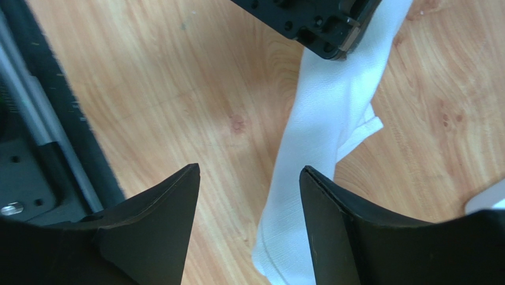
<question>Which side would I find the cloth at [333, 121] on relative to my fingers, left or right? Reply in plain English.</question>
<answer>It's right for the cloth.</answer>
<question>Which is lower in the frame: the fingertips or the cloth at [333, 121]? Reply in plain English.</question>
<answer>The fingertips are lower in the frame.</answer>
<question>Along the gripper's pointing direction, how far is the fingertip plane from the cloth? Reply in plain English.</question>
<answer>Looks like 4.3 centimeters.</answer>
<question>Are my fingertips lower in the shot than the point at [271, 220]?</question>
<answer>No.</answer>
